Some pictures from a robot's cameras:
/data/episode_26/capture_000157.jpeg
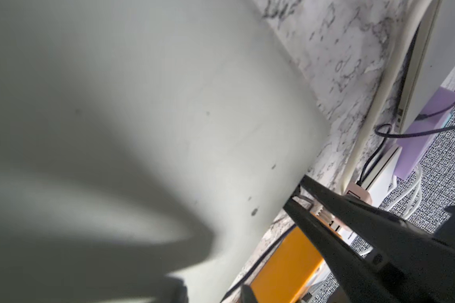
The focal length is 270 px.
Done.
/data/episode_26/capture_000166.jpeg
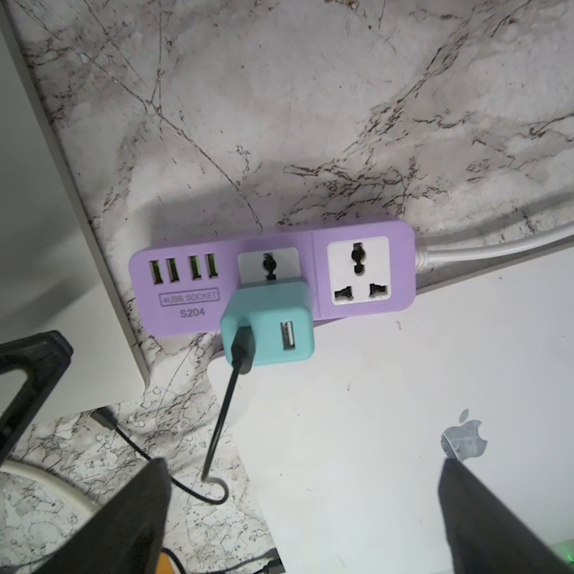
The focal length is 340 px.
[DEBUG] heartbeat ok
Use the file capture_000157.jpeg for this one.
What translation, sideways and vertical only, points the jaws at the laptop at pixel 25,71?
Left 2.3 cm and up 8.1 cm
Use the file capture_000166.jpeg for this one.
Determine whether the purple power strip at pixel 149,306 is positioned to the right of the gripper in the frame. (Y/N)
N
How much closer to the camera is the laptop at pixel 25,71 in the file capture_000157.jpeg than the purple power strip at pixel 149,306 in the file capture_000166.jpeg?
15.8 cm
